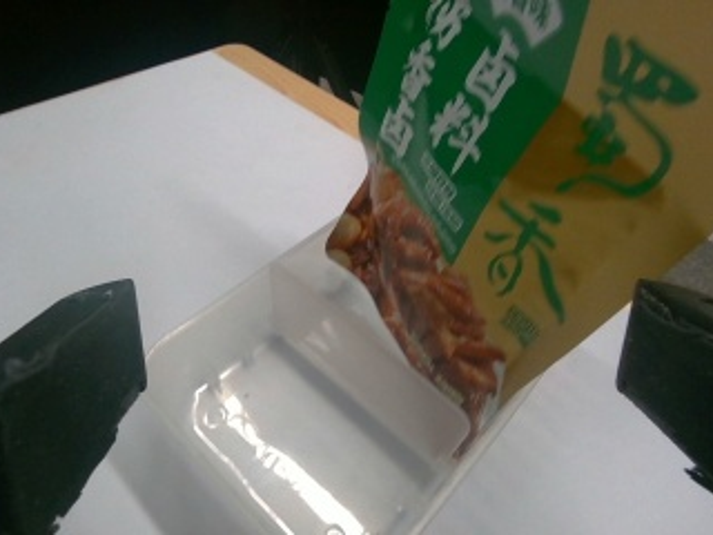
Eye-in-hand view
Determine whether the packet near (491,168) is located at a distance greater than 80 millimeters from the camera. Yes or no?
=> yes
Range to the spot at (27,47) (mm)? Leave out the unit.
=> 861
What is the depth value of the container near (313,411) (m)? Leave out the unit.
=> 0.27
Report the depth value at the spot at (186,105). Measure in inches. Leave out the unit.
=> 19
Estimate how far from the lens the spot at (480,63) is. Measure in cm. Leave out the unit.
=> 17
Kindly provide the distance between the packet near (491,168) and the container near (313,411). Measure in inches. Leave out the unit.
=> 7
